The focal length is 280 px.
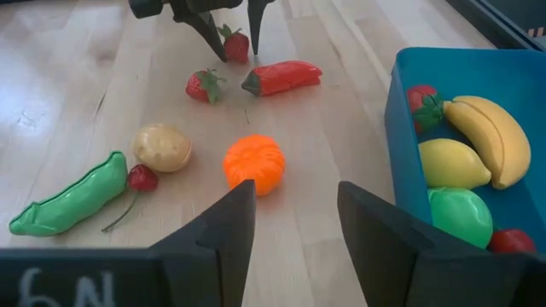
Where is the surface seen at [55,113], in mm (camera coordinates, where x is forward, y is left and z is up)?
(312, 247, 43)

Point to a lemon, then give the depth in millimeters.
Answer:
(451, 162), 203 millimeters

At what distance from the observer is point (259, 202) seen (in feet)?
0.774

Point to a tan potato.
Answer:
[162,147]

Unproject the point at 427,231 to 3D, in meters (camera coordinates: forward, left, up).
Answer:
(0.065, -0.037, -0.019)

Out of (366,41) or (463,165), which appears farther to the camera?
(366,41)

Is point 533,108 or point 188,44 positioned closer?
point 533,108

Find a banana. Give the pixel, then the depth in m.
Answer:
[490,136], 0.227 m

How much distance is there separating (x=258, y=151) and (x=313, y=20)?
0.871 feet

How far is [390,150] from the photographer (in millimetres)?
253

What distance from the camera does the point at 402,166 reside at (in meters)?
0.212

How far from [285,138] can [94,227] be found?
18.6 centimetres

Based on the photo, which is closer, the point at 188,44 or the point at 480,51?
the point at 480,51

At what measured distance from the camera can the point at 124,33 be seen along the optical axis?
15.87 inches

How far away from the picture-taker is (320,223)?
0.223 meters

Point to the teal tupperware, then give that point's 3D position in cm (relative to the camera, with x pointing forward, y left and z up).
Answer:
[401, 128], at (21.2, -10.0, 1.8)

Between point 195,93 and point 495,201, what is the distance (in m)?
0.294

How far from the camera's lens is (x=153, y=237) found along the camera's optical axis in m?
0.223

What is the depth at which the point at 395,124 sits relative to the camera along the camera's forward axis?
0.768 feet

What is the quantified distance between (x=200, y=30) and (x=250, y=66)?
0.071 metres

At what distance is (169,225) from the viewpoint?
228 mm

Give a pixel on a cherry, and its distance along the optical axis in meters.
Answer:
(143, 177), 0.235 meters

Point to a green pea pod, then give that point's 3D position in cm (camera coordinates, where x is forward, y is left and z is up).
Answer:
(69, 205), at (21.5, 16.0, -4.2)
